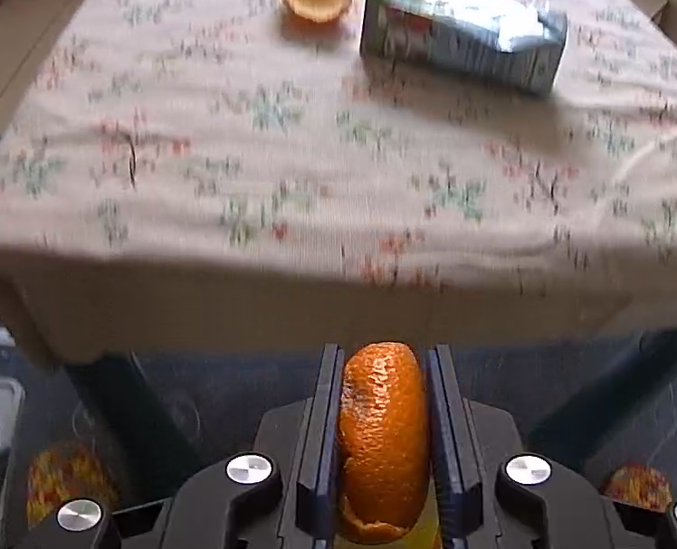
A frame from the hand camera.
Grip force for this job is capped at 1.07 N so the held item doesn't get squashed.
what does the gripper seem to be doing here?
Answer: picking up orange peel
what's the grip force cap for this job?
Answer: The grip force is capped at 1.07 N.
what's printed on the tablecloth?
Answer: small sprigs of flowers and leaves
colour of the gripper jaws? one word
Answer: black
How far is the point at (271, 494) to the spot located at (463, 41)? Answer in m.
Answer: 0.288 meters
